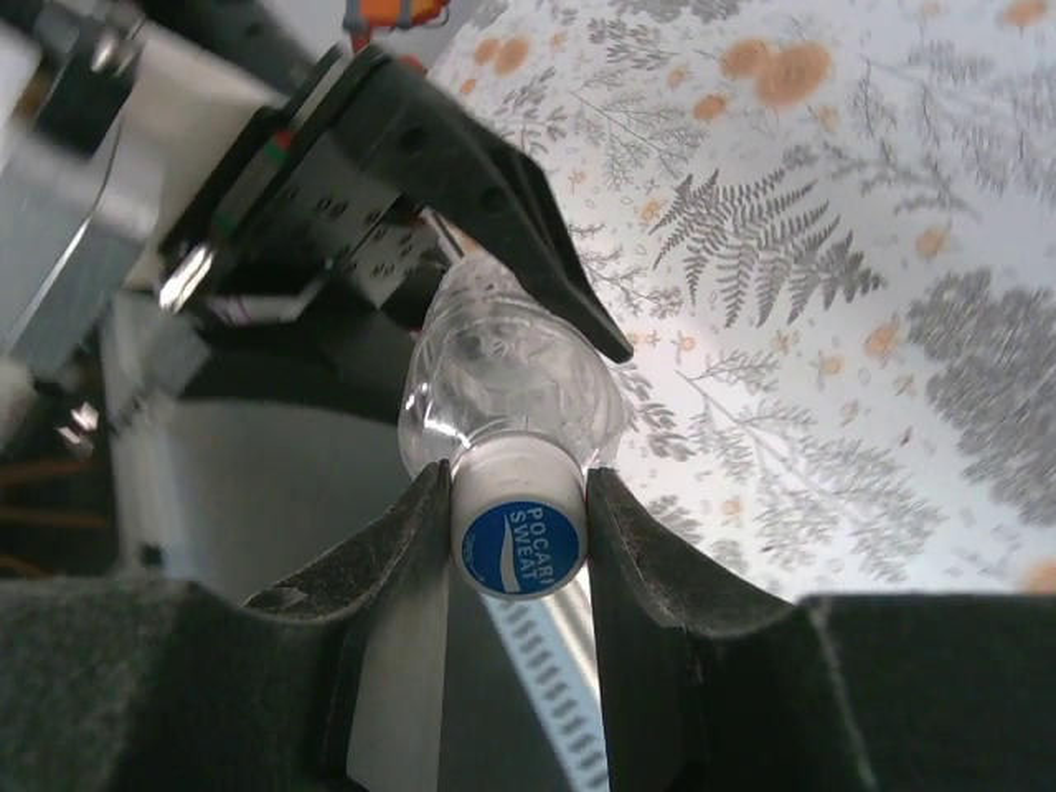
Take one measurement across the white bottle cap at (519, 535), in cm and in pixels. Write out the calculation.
Real size ≈ 3.5 cm
Opposite edges: (519, 434), (519, 599)
Size in the image = 599 - 434 = 165 px
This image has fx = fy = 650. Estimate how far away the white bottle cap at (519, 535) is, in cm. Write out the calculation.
Depth = focal length · real size / size in the image = 650 · 3.5 / 165 = 13.8 cm
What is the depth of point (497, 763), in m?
0.42
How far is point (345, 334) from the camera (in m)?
0.22
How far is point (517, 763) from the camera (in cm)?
41.2
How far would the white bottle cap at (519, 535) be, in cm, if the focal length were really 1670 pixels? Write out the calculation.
Depth = focal length · real size / size in the image = 1670 · 3.5 / 165 = 35.4 cm
